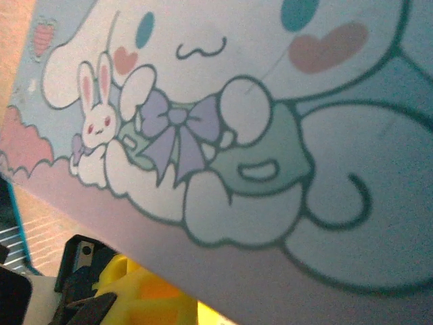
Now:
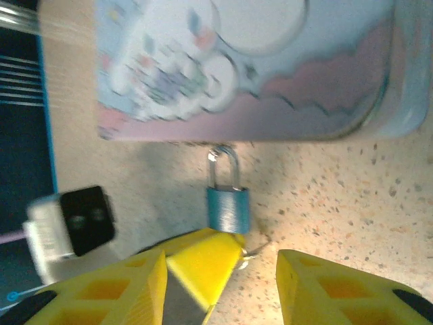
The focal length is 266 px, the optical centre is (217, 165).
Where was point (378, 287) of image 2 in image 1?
on the gripper
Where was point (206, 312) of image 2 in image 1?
out of view
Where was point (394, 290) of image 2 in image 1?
on the gripper
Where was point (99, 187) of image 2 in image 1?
moved
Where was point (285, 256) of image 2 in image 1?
on the gripper
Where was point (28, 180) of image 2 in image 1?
out of view
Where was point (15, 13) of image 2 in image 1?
out of view
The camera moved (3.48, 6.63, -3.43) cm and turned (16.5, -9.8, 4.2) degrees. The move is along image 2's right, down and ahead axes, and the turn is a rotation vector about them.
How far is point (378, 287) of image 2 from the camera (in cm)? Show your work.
Match in image 1: it moves with the camera, so can't triangulate
Depth by eye ≈ 6.4 cm
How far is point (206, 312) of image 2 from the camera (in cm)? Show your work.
Match in image 1: out of view, so can't triangulate
Depth by eye ≈ 13.1 cm
